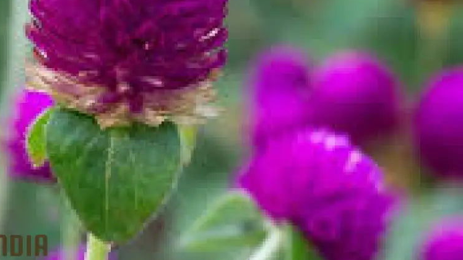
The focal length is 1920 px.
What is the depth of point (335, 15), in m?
0.431
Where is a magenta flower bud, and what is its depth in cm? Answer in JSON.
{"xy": [129, 0], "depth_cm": 20.0}
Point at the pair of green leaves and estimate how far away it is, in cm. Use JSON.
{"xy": [111, 168], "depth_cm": 20.1}
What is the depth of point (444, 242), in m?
0.307
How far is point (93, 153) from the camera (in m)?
0.201
